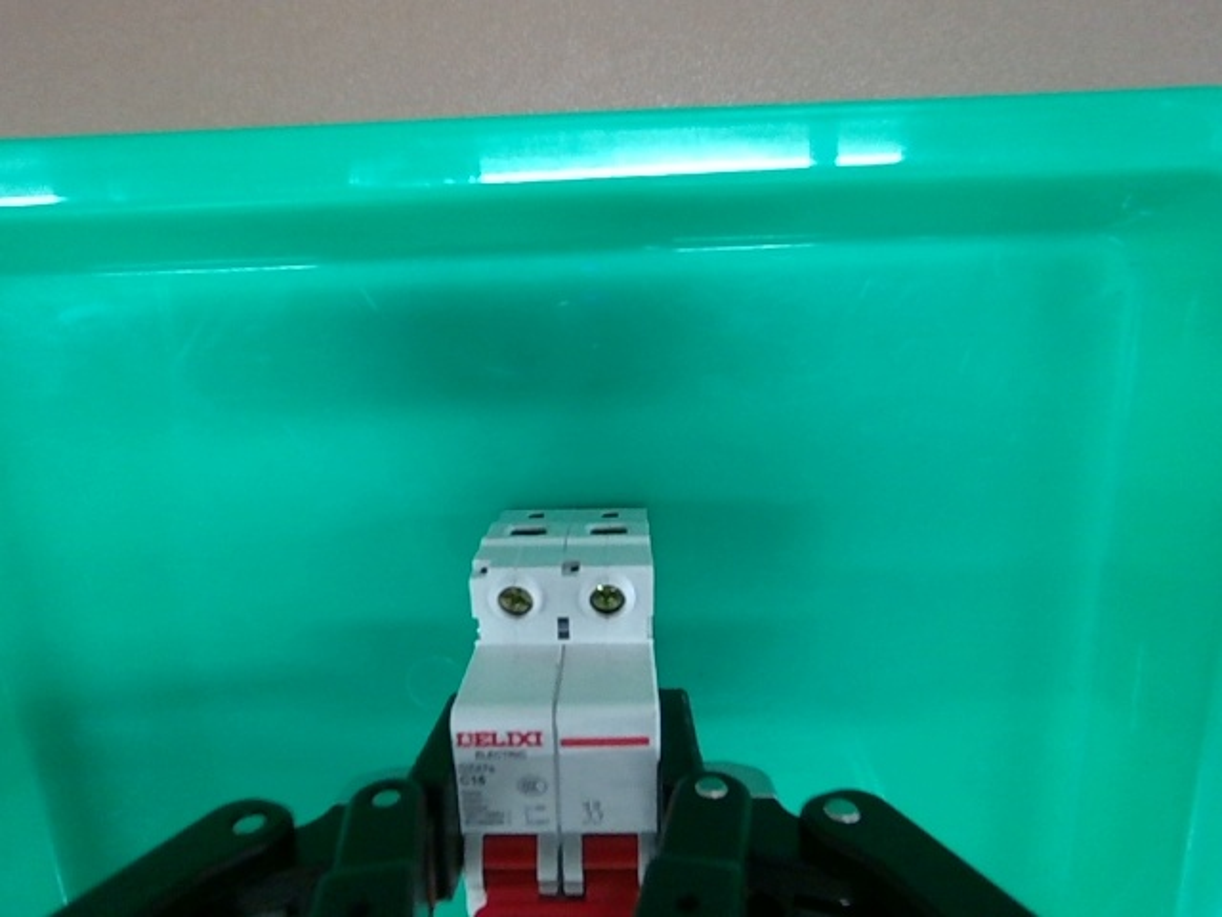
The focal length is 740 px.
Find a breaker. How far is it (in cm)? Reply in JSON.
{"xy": [554, 721], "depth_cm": 12.5}
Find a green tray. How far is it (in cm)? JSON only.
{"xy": [888, 352], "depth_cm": 17.3}
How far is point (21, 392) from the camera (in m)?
0.17
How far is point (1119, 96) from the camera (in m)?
0.14
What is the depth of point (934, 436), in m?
0.18
